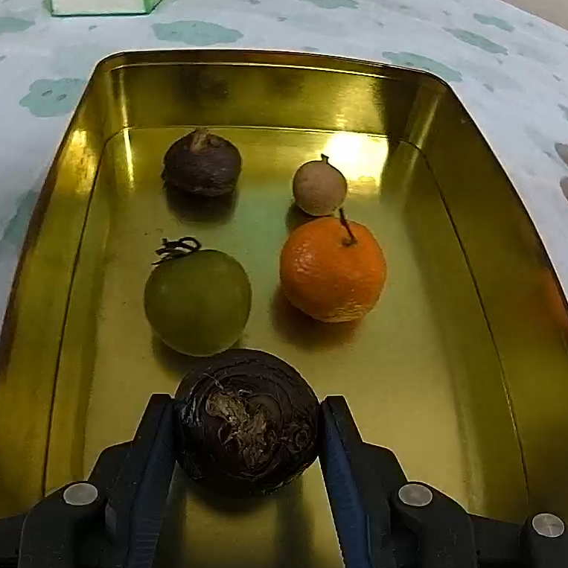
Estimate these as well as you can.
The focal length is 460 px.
<question>Suppose a tracker confused the two and placed the green tomato at [197, 300] at the mandarin at [333, 270]'s location. In the image, is its error toward the left or right?</question>
<answer>right</answer>
<question>Suppose a tracker confused the two and placed the small tan fruit at [320, 187] at the green tomato at [197, 300]'s location. In the image, is its error toward the right or left?</question>
<answer>left</answer>
<question>Hit the gold tin tray at [505, 202] sideways toward the farthest side edge of the frame. Which way is that, right or left?</question>
<answer>left</answer>
<question>For a person standing where the camera is and facing the same way, which hand, left or right, is nearer to the gold tin tray at [505, 202]?</question>
<answer>right</answer>
